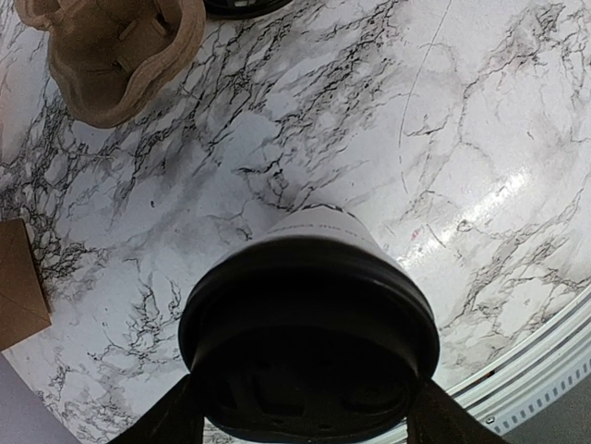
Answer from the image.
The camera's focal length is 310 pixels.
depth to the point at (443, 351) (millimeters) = 221
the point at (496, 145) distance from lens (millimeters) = 178
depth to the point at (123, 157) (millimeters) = 210
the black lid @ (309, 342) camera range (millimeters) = 74
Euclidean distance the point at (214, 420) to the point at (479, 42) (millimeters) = 253
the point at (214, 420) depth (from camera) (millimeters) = 91
